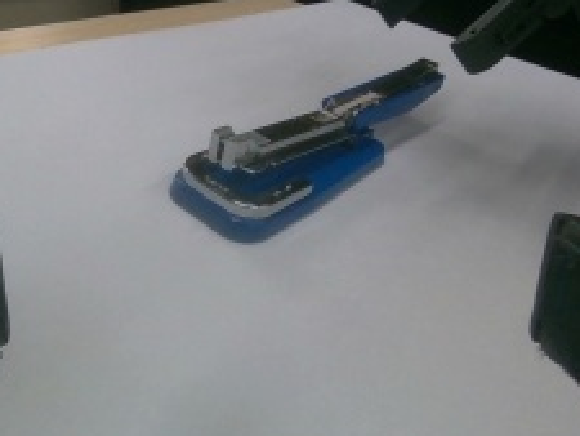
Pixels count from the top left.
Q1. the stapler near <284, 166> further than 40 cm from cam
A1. No.

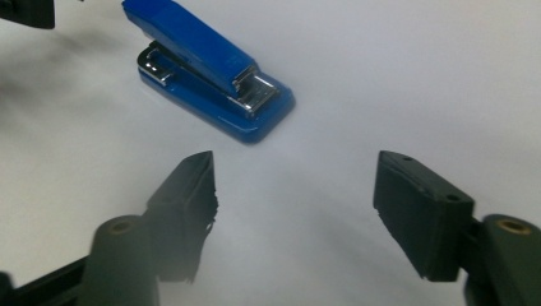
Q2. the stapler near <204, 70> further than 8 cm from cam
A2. Yes.

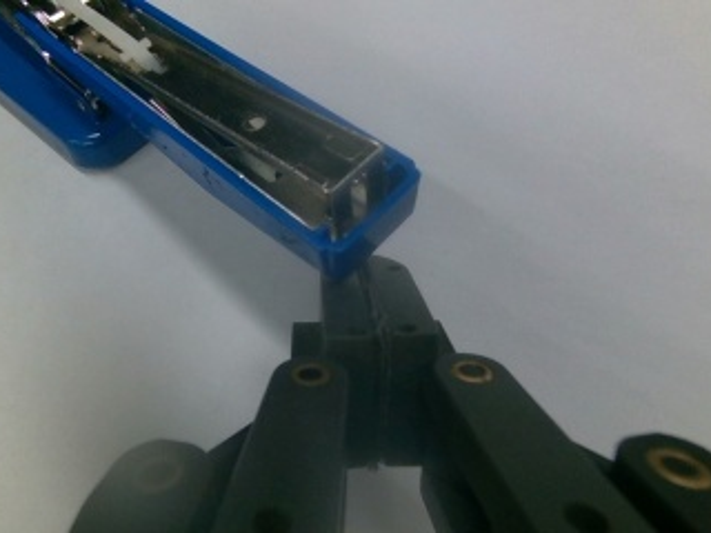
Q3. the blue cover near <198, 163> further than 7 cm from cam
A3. Yes.

